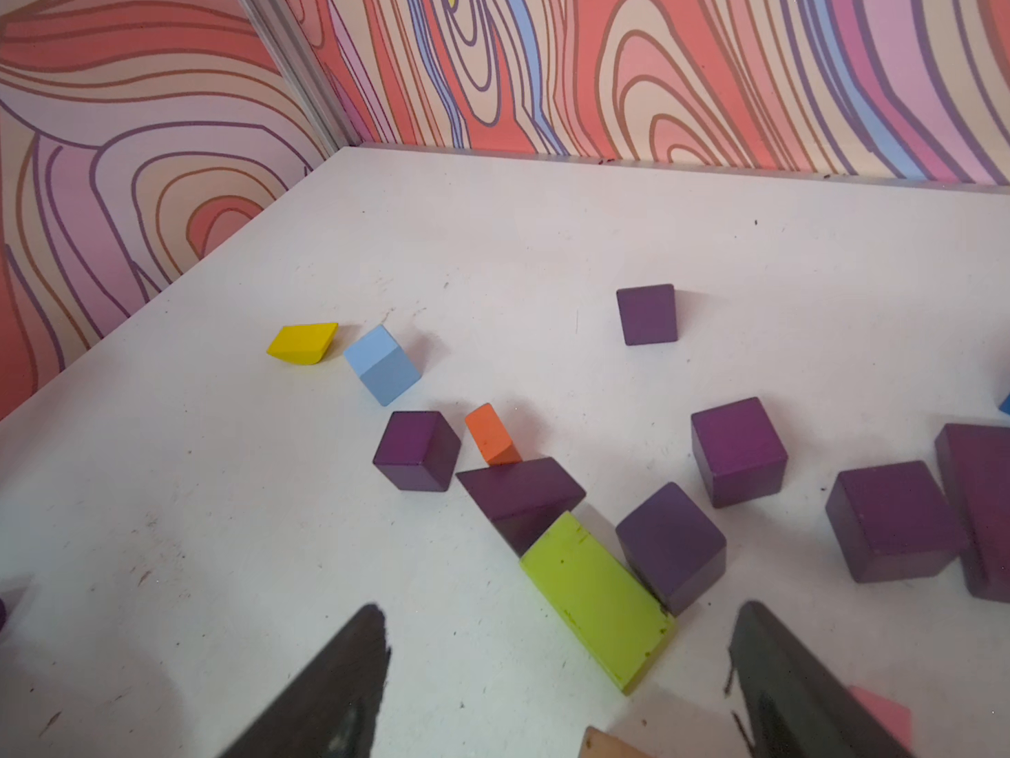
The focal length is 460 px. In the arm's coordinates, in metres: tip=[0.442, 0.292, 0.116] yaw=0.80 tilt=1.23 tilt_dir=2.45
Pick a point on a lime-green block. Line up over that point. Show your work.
Lime-green block: at (619, 621)
Spot straight below the gripper: (625, 722)
Offset right in the picture ≈ 0.003 m
Offset up in the picture ≈ 0.026 m
Picture right, in the arm's axes = (cos(yaw), sin(yaw)) = (cos(0.80), sin(0.80)) = (0.697, 0.717)
Picture up, in the arm's axes = (-sin(yaw), cos(yaw)) = (-0.717, 0.697)
Move = offset right · picture right + offset up · picture up = 0.003 · (0.697, 0.717) + 0.026 · (-0.717, 0.697) = (-0.017, 0.020) m
New position = tip + move = (0.442, 0.292) + (-0.017, 0.020) = (0.425, 0.312) m
Distance to move = √((-0.017)² + 0.020²) = 0.026 m
Lined up already (within 0.02 m)? 0.026 ≥ 0.02, so no
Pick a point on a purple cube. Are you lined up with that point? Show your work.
Purple cube: at (674, 544)
Spot straight below the gripper: (625, 722)
Offset right in the picture ≈ 0.027 m
Offset up in the picture ≈ 0.046 m
Picture right, in the arm's axes = (cos(yaw), sin(yaw)) = (cos(0.80), sin(0.80)) = (0.697, 0.717)
Picture up, in the arm's axes = (-sin(yaw), cos(yaw)) = (-0.717, 0.697)
Move = offset right · picture right + offset up · picture up = 0.027 · (0.697, 0.717) + 0.046 · (-0.717, 0.697) = (-0.014, 0.051) m
New position = tip + move = (0.442, 0.292) + (-0.014, 0.051) = (0.428, 0.343) m
Distance to move = √((-0.014)² + 0.051²) = 0.053 m
Lined up (within 0.02 m)? 0.053 ≥ 0.02, so no
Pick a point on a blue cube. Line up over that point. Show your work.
Blue cube: at (376, 357)
Spot straight below the gripper: (625, 722)
Offset right in the picture ≈ -0.133 m
Offset up in the picture ≈ 0.170 m
Picture right, in the arm's axes = (cos(yaw), sin(yaw)) = (cos(0.80), sin(0.80)) = (0.697, 0.717)
Picture up, in the arm's axes = (-sin(yaw), cos(yaw)) = (-0.717, 0.697)
Move = offset right · picture right + offset up · picture up = -0.133 · (0.697, 0.717) + 0.170 · (-0.717, 0.697) = (-0.215, 0.023) m
New position = tip + move = (0.442, 0.292) + (-0.215, 0.023) = (0.227, 0.315) m
Distance to move = √((-0.215)² + 0.023²) = 0.216 m
Lined up already (within 0.02 m)? 0.216 ≥ 0.02, so no
